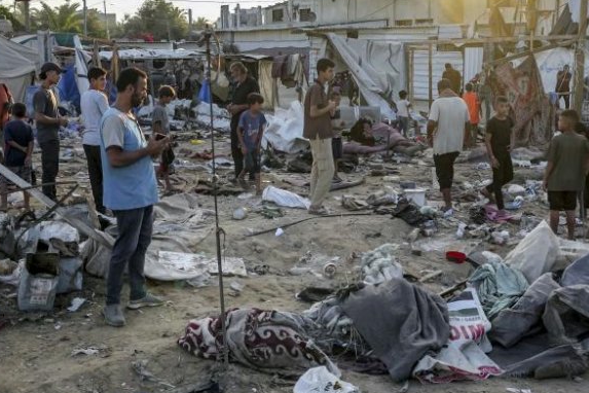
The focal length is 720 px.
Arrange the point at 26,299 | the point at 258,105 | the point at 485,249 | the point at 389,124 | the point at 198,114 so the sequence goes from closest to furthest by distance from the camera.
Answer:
the point at 26,299 < the point at 485,249 < the point at 258,105 < the point at 389,124 < the point at 198,114

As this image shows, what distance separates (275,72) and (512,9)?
509 inches

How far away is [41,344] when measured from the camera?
17.1 ft

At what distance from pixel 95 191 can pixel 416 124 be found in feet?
34.4

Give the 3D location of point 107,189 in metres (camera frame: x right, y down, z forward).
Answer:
(-1.30, -0.04, 5.20)

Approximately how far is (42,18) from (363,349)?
3580 centimetres

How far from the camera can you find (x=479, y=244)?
797 centimetres

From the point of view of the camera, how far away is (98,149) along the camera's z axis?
7.37 m

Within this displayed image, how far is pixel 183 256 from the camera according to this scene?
6812 mm

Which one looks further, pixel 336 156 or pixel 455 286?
pixel 336 156

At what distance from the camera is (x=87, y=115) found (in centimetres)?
721

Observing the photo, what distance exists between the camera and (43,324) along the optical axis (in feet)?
18.3

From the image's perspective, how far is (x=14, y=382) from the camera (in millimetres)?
4615

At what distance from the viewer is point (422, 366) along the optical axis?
4.62m

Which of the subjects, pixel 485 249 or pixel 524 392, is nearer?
pixel 524 392

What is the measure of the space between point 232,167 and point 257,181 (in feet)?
9.21

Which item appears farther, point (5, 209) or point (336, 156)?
point (336, 156)

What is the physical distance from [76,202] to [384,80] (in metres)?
11.4

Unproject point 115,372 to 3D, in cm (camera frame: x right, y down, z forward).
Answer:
(-112, 112, 463)

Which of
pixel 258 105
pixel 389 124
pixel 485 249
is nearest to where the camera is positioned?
pixel 485 249

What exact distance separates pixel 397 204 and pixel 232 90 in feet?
11.8

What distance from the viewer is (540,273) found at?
5731 mm

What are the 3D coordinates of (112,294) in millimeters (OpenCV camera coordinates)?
(-1337, 731, 5459)
